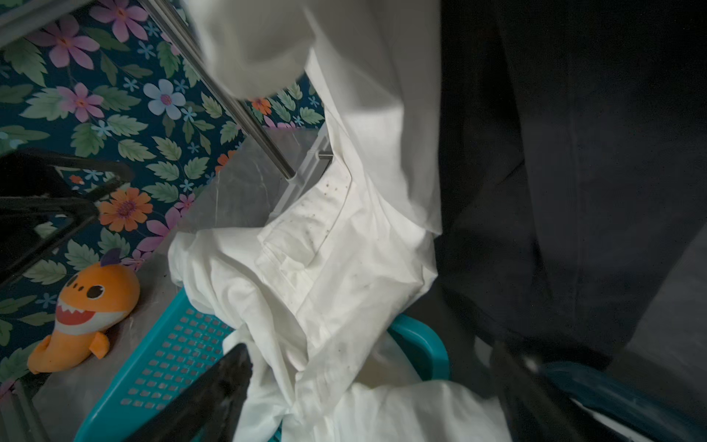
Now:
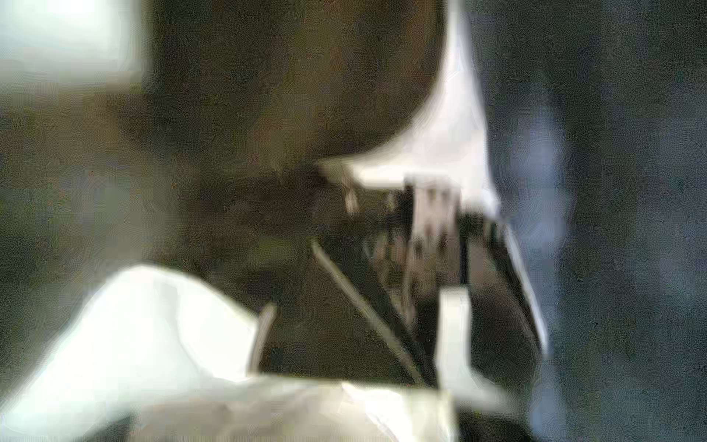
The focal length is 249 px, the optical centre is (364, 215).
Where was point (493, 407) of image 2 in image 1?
moved
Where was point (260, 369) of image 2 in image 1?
moved
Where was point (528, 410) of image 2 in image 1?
on the gripper
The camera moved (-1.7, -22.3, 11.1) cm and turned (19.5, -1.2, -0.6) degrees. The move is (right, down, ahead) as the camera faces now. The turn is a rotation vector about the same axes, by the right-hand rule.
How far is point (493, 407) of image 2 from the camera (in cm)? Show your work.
Match in image 1: it moved, so can't triangulate
Estimated depth ≈ 7.9 cm
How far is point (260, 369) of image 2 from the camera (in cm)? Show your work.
Match in image 1: it moved, so can't triangulate
Estimated depth ≈ 7.6 cm
